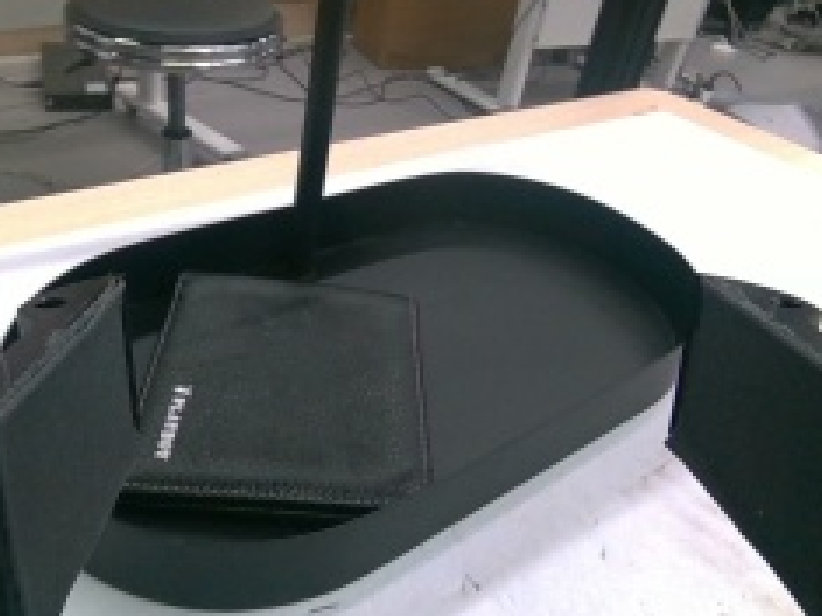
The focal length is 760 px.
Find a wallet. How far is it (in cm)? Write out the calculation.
Location: (288, 397)
Opposite edges: (152, 381), (420, 411)
Size in pixels = √((420 - 152)² + (411 - 381)²) = 270 px
Physical size ≈ 9.2 cm
Distance from the camera = focal length · physical size / size in pixels = 760 · 9.2 / 270 = 25.9 cm
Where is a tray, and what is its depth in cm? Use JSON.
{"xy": [610, 271], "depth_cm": 37.1}
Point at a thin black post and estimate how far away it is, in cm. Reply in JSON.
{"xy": [327, 68], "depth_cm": 28.8}
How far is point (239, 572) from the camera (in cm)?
19.9
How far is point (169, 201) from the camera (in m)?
0.426
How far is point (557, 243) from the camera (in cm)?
38.9
